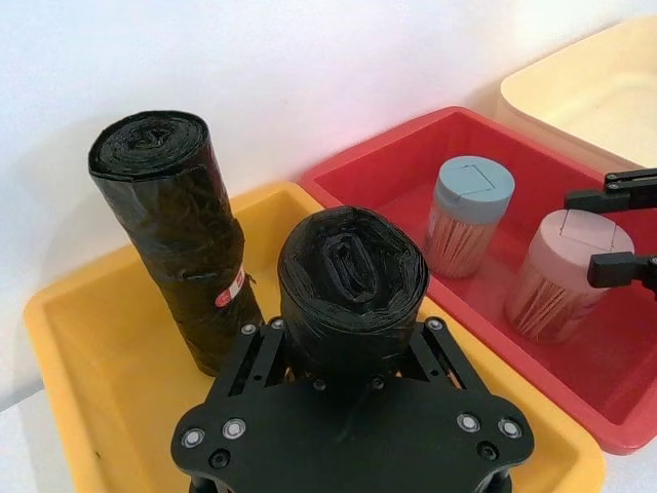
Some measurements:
Please estimate how far the pink jar @ column 570, row 272 lies from the garbage bag @ column 355, row 272.
Answer: 17.5cm
How much is the width of the garbage bag @ column 355, row 272?
Answer: 3.9cm
What's the camera depth reading for the pink jar @ column 570, row 272?
Answer: 22.9cm
